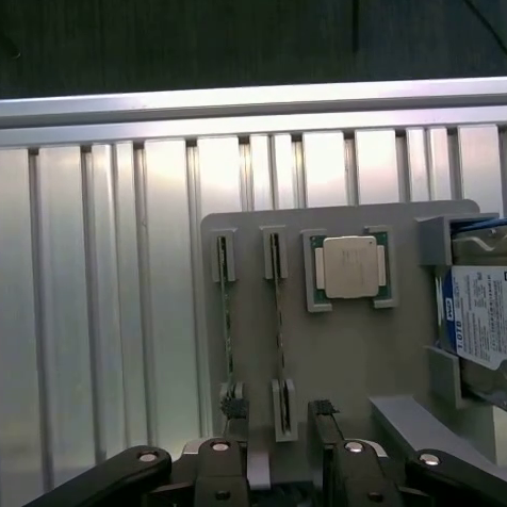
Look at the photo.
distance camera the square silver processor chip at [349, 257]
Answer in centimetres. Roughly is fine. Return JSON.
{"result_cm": 29}
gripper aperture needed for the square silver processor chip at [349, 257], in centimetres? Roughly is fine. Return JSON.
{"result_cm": 4}
